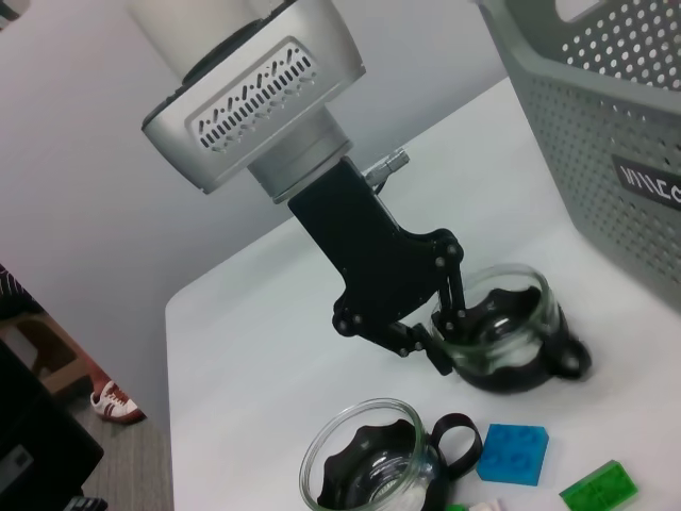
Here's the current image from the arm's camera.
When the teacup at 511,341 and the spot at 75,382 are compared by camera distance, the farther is the spot at 75,382.
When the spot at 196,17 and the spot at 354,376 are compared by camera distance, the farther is the spot at 354,376.
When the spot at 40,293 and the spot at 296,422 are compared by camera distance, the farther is the spot at 40,293.
